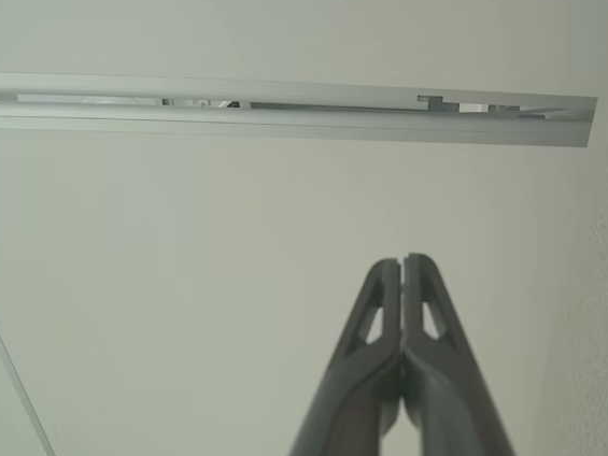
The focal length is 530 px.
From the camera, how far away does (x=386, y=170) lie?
30.40 inches

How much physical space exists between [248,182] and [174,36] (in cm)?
22.0

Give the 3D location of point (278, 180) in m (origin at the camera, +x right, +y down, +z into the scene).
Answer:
(-0.036, -0.072, 0.808)

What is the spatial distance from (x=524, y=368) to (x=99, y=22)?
0.839m

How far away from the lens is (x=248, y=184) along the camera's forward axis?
81.9cm

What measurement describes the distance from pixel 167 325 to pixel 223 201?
0.259 metres

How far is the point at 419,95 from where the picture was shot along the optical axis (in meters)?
0.720

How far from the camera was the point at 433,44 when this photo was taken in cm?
68.9

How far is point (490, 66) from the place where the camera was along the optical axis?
686mm

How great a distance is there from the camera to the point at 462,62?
69.2 cm

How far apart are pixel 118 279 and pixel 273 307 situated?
0.253 meters

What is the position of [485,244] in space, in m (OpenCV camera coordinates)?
(0.282, 0.026, 0.793)

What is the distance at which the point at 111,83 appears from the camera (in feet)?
2.574

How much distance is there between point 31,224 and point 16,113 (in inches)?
6.98

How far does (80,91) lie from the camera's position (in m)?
0.798

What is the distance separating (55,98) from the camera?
0.809m

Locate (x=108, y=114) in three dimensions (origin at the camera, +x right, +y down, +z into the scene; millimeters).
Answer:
(-271, -161, 805)

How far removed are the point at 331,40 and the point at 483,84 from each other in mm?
214
